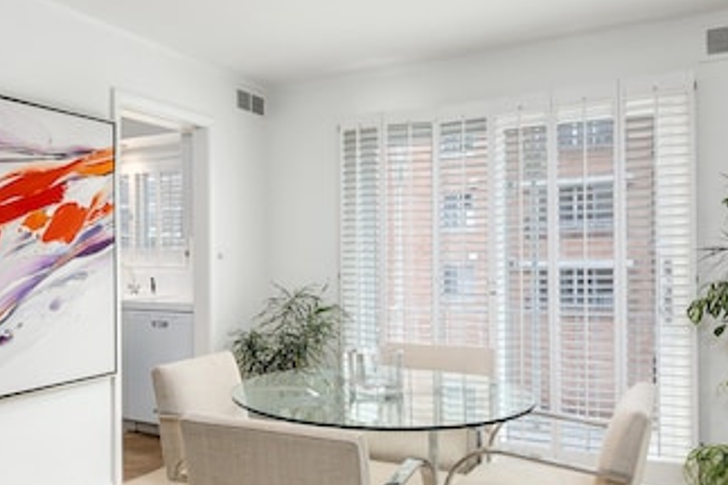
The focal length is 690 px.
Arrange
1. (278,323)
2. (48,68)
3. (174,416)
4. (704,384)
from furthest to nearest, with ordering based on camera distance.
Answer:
(278,323) > (704,384) > (48,68) > (174,416)

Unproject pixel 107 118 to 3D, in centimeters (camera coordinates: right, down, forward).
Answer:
(-140, -68, 364)

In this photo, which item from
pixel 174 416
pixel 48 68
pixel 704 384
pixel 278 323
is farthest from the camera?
pixel 278 323

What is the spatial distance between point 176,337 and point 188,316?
180 mm

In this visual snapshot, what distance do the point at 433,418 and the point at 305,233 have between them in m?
2.79

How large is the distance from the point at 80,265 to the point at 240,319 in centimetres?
159

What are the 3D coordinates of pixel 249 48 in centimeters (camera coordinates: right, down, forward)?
(-72, -119, 424)

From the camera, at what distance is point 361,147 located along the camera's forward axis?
4848 millimetres

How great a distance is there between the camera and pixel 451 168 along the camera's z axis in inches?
179

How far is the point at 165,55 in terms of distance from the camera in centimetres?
414

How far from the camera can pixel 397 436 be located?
317 cm

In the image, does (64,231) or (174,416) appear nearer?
(174,416)

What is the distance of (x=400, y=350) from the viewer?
3.39 meters

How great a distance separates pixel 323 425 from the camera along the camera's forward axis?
2.33 meters

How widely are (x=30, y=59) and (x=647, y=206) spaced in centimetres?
334

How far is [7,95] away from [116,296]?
47.0 inches

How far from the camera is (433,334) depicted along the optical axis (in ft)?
14.9

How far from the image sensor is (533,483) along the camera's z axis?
2.60m

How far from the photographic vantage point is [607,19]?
4.06 metres

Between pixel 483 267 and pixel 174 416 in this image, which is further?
pixel 483 267

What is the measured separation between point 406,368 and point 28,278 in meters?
1.90

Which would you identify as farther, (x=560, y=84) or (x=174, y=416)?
(x=560, y=84)

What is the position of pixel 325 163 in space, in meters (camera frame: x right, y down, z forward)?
(-0.29, -0.56, 4.99)
